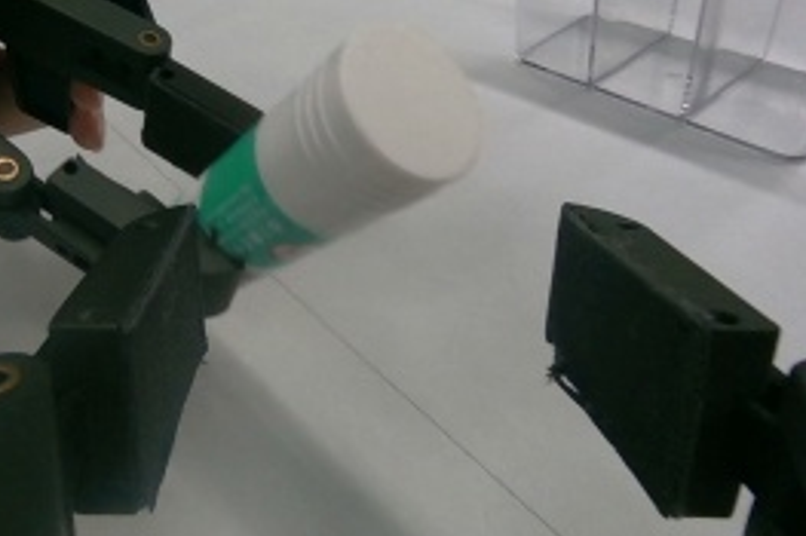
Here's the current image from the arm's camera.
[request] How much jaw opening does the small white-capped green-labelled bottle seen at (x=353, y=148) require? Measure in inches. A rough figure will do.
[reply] 1 inch.
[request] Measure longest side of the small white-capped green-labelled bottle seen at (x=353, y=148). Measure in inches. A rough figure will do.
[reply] 2 inches.
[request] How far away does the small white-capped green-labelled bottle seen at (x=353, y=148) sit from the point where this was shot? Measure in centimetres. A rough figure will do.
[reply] 10 centimetres.
